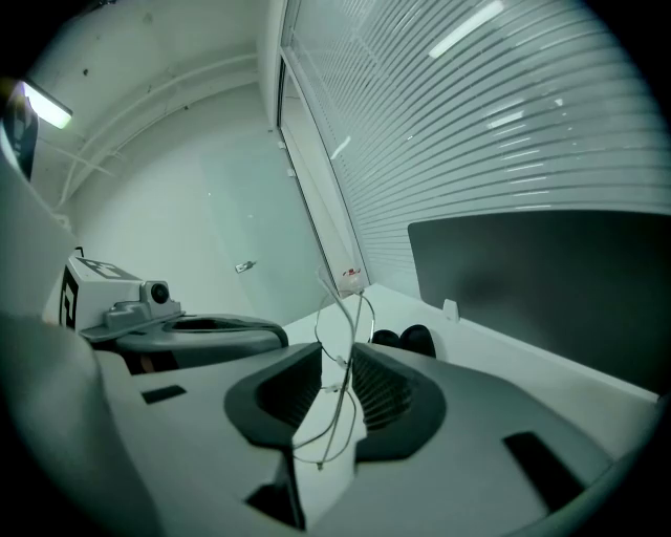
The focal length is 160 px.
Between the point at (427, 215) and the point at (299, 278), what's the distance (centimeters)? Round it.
137

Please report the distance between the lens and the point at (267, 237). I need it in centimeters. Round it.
142

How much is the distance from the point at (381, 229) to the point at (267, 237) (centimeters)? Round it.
121

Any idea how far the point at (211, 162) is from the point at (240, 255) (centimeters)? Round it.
103

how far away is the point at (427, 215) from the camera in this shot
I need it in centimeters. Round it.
33

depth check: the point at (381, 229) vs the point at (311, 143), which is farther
point at (311, 143)

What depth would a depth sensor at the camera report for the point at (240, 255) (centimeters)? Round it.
137

